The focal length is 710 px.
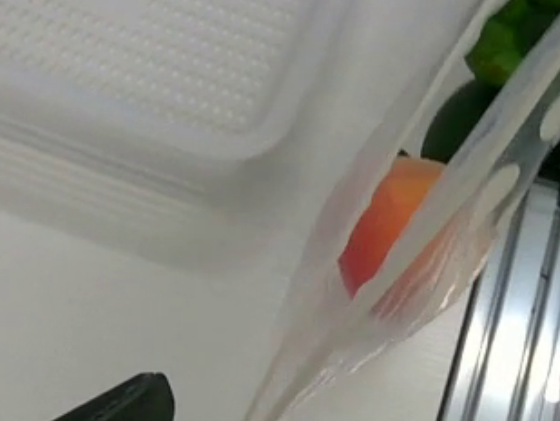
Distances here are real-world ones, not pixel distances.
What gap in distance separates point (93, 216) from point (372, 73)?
8.85 inches

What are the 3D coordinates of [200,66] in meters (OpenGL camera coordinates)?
(-0.055, 0.101, -0.531)

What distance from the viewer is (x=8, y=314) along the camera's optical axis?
45.6cm

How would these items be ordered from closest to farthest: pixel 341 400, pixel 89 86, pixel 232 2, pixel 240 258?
pixel 341 400 → pixel 240 258 → pixel 89 86 → pixel 232 2

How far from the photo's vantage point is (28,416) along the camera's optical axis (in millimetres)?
430

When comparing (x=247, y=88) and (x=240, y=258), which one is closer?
(x=240, y=258)

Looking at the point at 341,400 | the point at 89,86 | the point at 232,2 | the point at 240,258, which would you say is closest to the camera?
the point at 341,400

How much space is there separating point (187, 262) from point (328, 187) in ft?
0.359

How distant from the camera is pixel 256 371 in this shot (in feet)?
1.455

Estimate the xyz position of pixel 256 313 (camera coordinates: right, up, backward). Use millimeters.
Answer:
(-15, -67, -460)

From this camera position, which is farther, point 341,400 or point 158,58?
point 158,58

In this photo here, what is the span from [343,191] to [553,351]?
0.178m

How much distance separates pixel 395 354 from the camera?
448 mm

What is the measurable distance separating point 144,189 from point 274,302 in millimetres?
117

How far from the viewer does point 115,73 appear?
0.526 meters

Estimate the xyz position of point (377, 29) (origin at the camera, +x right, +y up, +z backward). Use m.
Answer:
(0.076, 0.136, -0.555)

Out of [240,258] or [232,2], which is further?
[232,2]

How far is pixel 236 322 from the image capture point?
0.457 m

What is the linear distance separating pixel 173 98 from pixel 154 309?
0.152 metres

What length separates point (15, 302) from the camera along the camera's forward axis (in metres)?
0.459

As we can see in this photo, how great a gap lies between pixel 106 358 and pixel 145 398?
32.6 centimetres

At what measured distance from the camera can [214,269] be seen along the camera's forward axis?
1.545 feet

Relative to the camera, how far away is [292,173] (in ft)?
1.646
